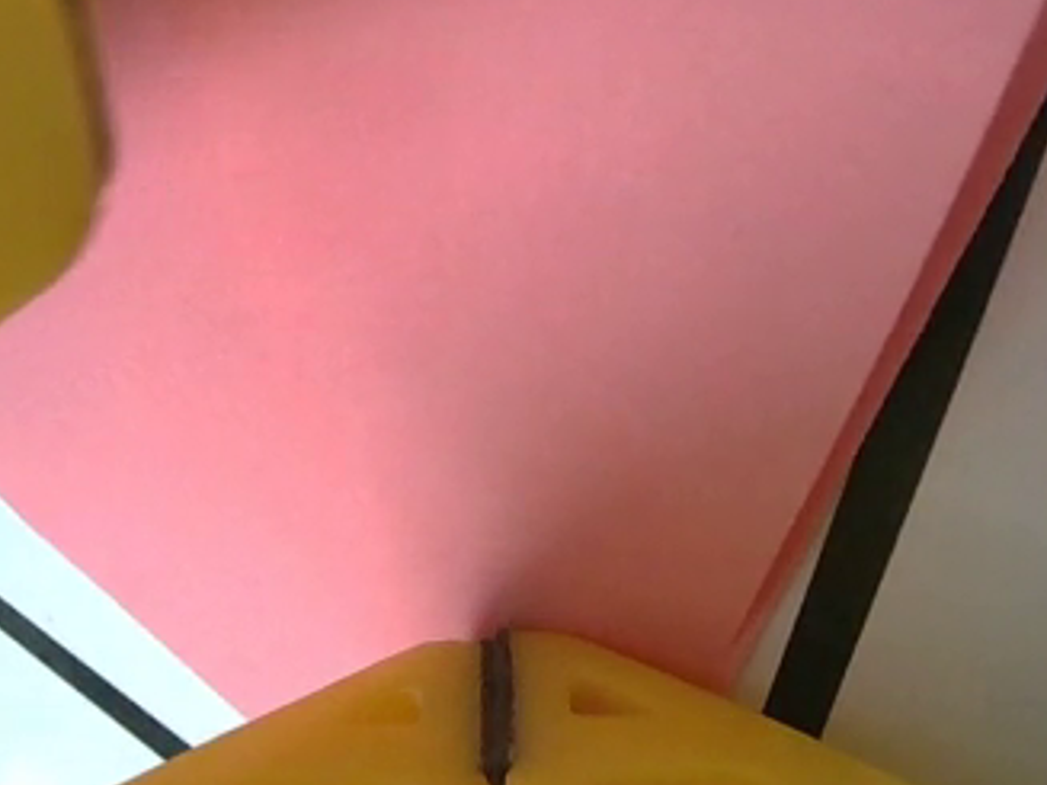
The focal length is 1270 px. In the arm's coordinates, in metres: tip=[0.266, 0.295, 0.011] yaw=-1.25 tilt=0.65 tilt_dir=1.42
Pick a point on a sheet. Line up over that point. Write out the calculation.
Sheet: at (571, 200)
Where the gripper would land: (518, 696)
Error right in the picture ≈ 0.005 m
Error up in the picture ≈ 0.038 m
Picture right, in the arm's axes = (cos(yaw), sin(yaw)) = (cos(-1.25), sin(-1.25)) = (0.315, -0.949)
Picture up, in the arm's axes = (-sin(yaw), cos(yaw)) = (0.949, 0.315)
Move = error right × picture right + error up × picture up = 0.005 × (0.315, -0.949) + 0.038 × (0.949, 0.315) = (0.038, 0.007) m
Goal = tip + move = (0.266, 0.295) + (0.038, 0.007) = (0.304, 0.302) m
Distance to move = √(0.038² + 0.007²) = 0.039 m
Lined up to begin with (within 0.02 m)? 0.039 ≥ 0.02, so no
